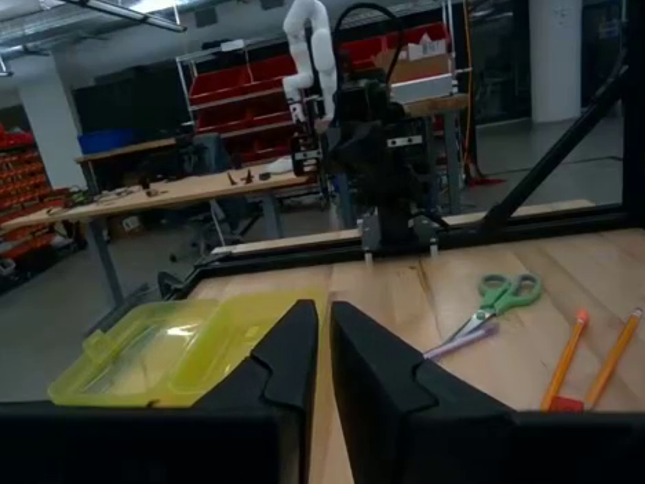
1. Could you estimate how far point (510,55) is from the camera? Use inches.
193 inches
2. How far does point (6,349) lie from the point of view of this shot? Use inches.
102 inches
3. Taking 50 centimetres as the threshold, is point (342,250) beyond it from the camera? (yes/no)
Yes
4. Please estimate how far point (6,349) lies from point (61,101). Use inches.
121 inches
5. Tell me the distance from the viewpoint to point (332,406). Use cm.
42 centimetres
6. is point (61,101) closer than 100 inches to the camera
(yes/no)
No
